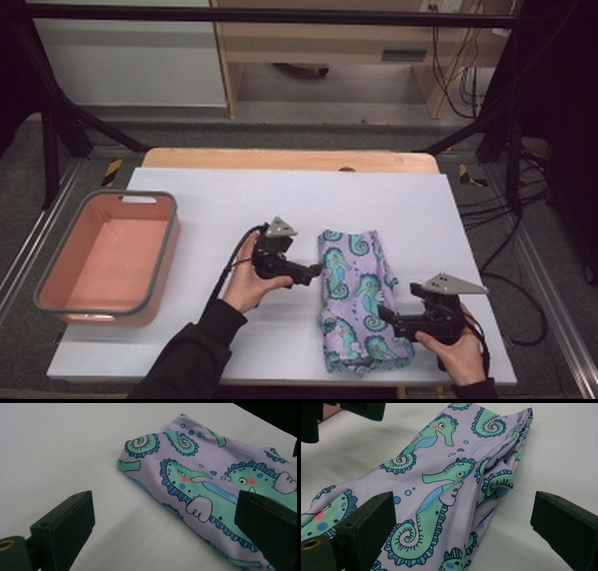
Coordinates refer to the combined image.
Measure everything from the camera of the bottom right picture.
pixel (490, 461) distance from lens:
128 mm
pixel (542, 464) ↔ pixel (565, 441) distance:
47 mm
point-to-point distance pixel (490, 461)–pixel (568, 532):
76 mm
